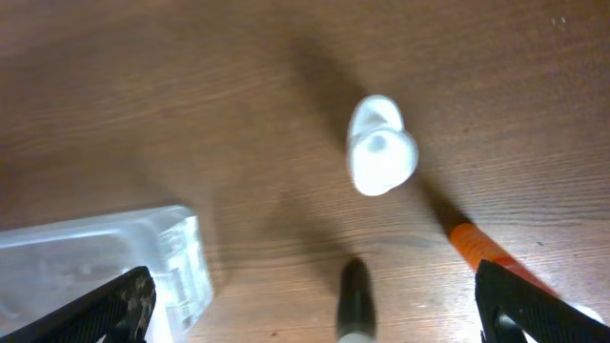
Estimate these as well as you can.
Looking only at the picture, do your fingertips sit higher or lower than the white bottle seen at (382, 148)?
The fingertips are lower in the picture.

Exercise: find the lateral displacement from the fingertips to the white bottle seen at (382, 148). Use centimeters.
3.9cm to the right or so.

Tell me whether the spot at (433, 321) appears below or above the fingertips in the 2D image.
In the 2D image, the spot at (433, 321) is below the fingertips.

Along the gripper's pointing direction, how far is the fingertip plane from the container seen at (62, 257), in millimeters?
The container seen at (62, 257): 206mm.

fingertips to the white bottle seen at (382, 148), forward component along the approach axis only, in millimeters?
Around 72mm forward.

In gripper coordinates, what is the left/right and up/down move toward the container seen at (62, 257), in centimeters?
The gripper should go 27.9cm to the left and 16.8cm down.

